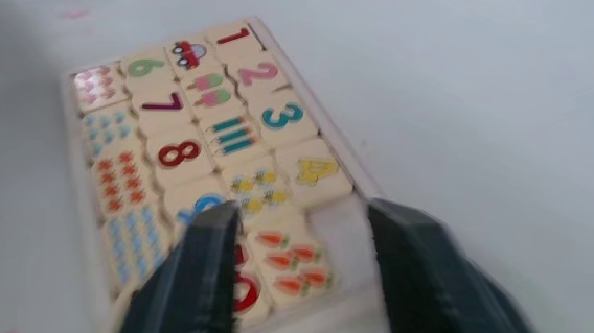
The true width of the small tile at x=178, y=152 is 27 mm.
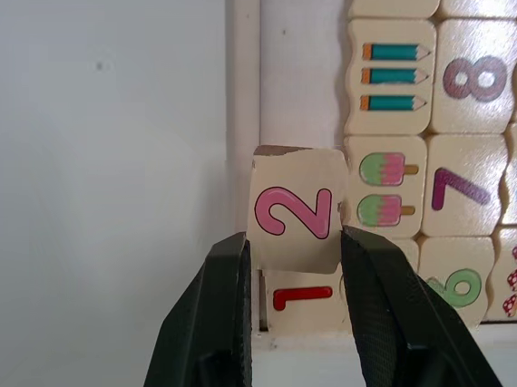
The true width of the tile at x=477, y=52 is 25 mm.
